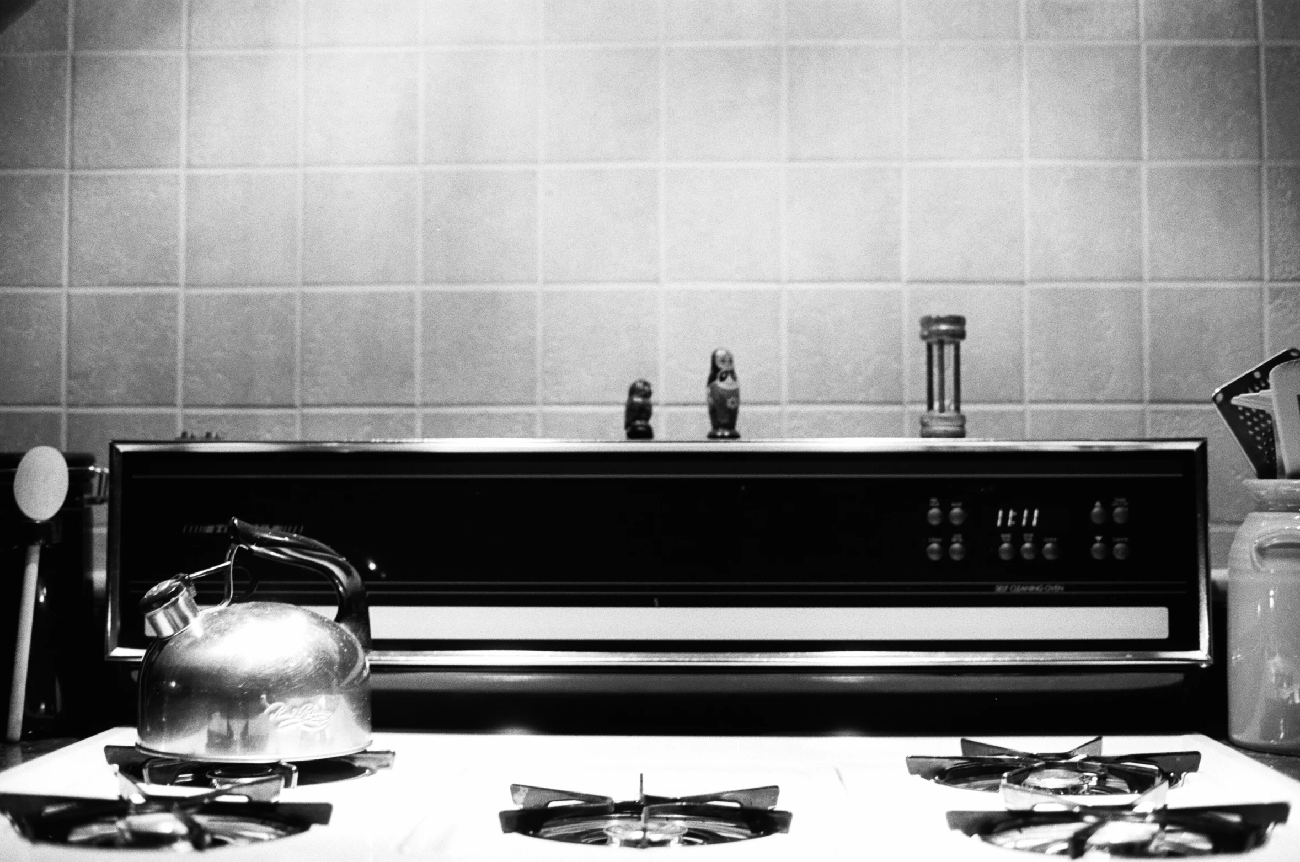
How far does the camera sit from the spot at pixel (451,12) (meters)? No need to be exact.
1.5
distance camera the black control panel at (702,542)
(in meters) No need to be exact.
1.3
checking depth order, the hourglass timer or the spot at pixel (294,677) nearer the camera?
spot at pixel (294,677)
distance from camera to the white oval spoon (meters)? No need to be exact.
1.3
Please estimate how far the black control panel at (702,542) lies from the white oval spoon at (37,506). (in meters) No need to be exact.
0.5
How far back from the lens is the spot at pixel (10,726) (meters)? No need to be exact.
1.3
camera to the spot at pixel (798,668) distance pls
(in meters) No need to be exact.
1.3
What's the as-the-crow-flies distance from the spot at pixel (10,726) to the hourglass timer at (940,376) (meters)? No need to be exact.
0.8
